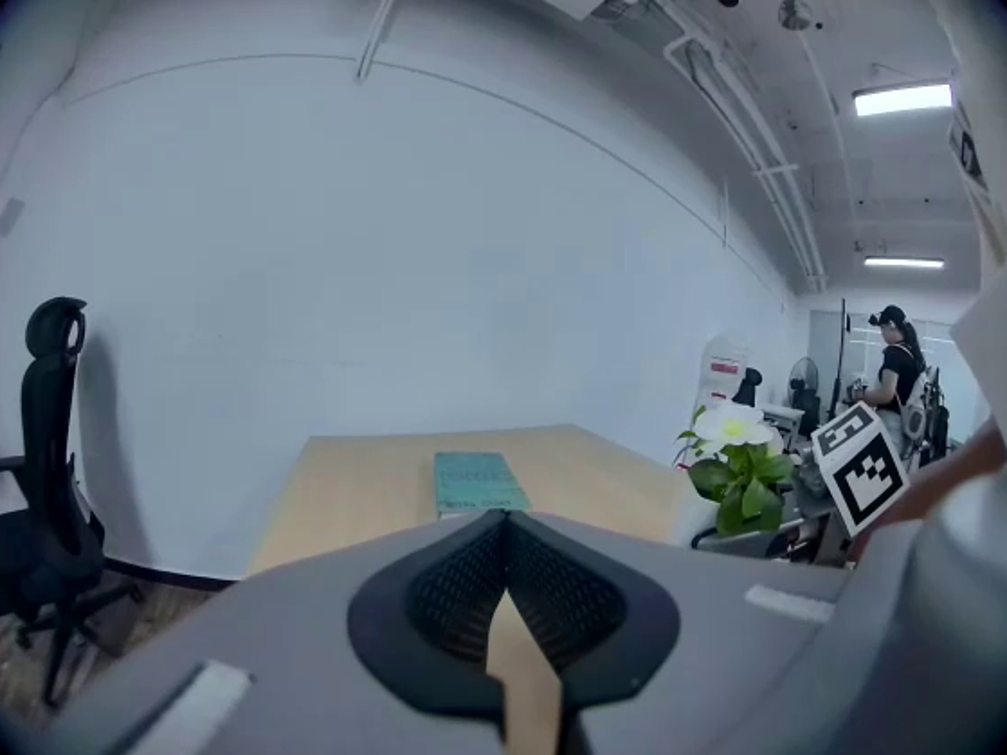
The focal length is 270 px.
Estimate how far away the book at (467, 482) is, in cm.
55.3
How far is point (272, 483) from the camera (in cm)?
74.0
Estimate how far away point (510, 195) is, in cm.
89.5
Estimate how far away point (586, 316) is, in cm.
112.6
